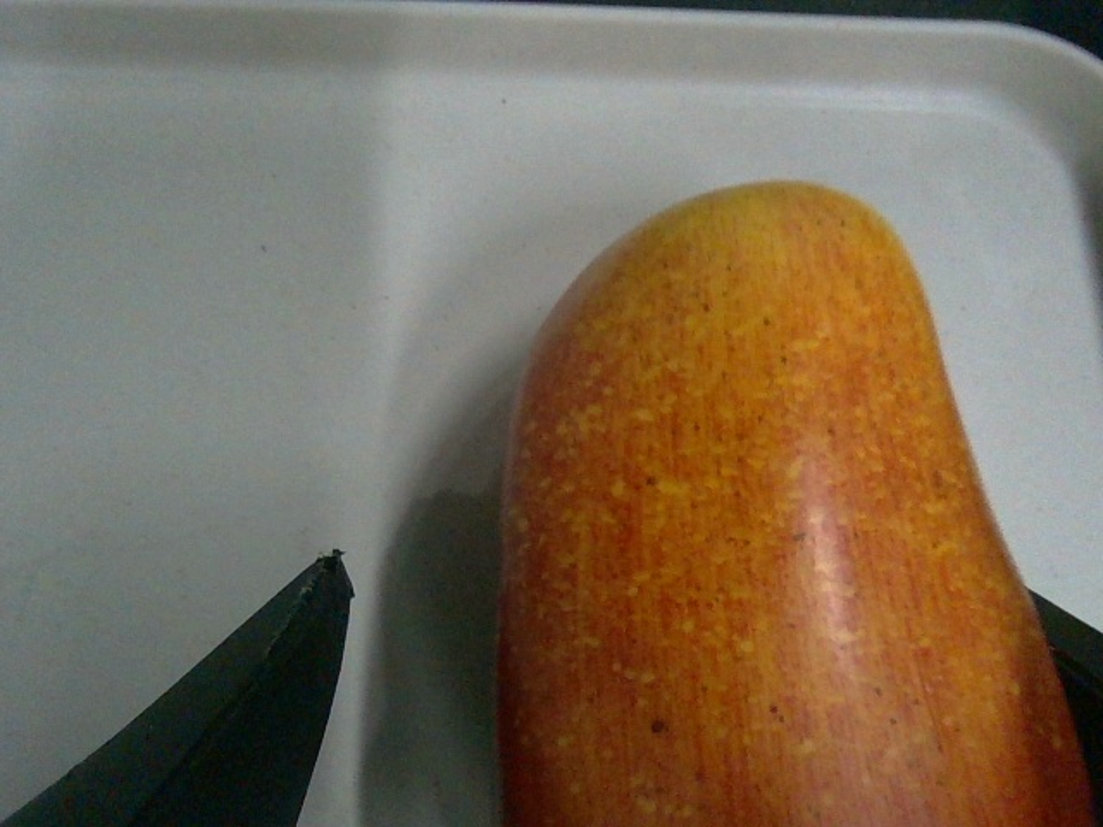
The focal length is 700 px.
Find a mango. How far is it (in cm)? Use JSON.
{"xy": [767, 621], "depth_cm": 6.0}
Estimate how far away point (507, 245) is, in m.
0.123
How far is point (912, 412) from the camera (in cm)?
6.8
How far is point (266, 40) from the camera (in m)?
0.121
